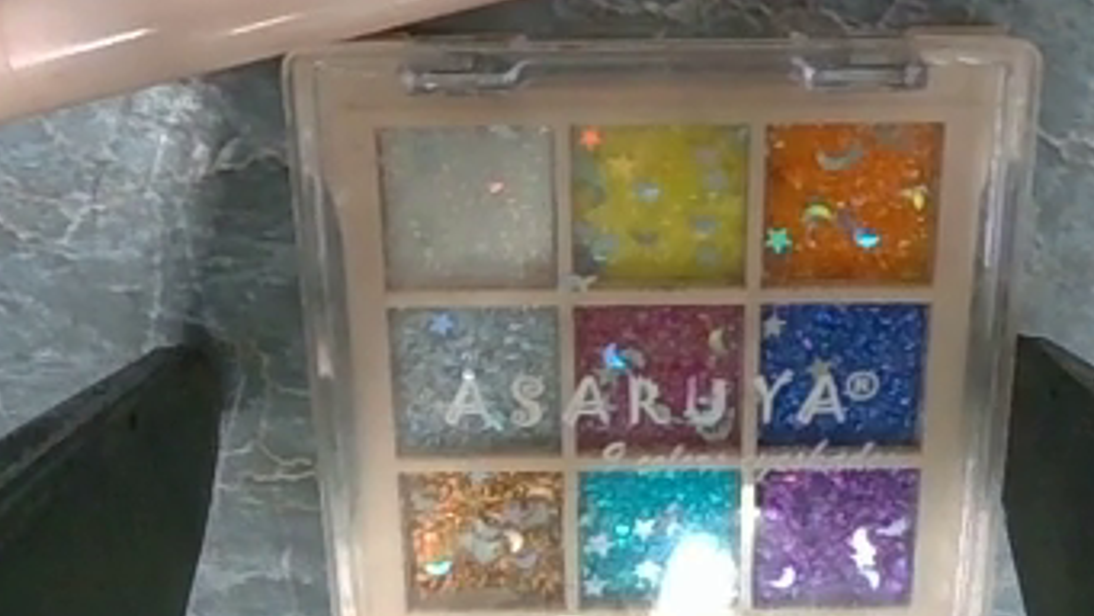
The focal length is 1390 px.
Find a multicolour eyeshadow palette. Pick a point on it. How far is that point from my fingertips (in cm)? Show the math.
Where the fingertips would meet: pixel (596, 379), depth ≈ 14.9 cm
Multicolour eyeshadow palette: pixel (665, 242), depth ≈ 14.2 cm
Ahead = object depth - fingertip depth = 14.2 - 14.9 = -0.7 cm
Right of the fingertips ≈ 0.7 cm
Down from the fingertips ≈ -1.5 cm
Straight-line distance = √(ahead² + right² + down²) = √((-0.7)² + 0.7² + (-1.5)²) = 1.8 cm
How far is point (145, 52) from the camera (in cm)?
12.9
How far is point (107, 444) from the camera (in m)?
0.117
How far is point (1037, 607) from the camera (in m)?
0.133
